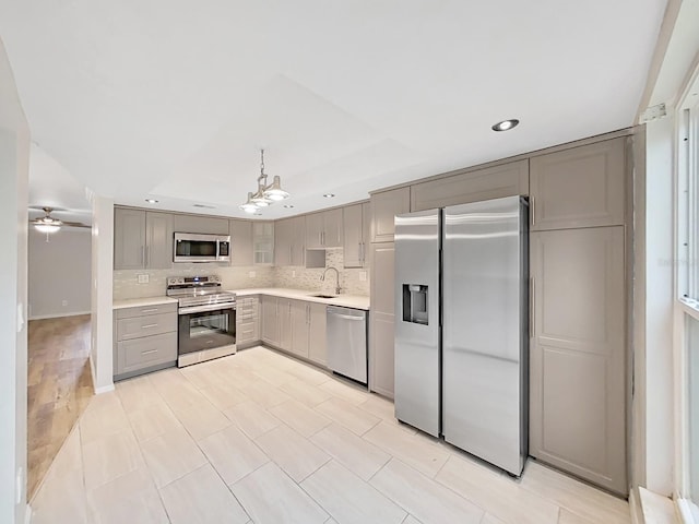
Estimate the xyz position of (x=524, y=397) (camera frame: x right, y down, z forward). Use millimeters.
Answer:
(1268, 984, 2047)

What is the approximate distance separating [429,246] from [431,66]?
57.4 inches

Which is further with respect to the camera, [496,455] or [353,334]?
[353,334]

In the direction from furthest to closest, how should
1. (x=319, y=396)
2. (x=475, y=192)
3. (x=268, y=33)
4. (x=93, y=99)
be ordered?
(x=319, y=396) → (x=475, y=192) → (x=93, y=99) → (x=268, y=33)

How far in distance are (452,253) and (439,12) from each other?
1.63 metres

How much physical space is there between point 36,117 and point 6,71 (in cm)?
52

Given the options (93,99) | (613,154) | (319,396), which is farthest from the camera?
(319,396)

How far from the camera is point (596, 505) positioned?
5.63 ft

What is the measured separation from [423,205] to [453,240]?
60 centimetres

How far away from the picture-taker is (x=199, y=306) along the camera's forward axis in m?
4.02

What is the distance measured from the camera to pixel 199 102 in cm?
138

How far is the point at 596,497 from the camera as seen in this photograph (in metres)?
1.78

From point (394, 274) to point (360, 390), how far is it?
1.48 m

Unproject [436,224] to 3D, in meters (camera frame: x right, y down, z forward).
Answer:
(0.72, -0.31, 2.35)

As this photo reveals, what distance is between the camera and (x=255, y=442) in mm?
2299

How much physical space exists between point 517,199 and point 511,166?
41 centimetres

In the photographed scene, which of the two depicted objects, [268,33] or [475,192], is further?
[475,192]

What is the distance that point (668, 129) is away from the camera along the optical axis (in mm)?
1363

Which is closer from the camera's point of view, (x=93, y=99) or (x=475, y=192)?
(x=93, y=99)

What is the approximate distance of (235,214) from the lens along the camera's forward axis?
15.2 ft

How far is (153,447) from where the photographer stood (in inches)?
88.3

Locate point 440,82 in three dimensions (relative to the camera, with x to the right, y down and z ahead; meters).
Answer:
(0.40, -0.79, 1.25)

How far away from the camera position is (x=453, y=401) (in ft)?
7.29
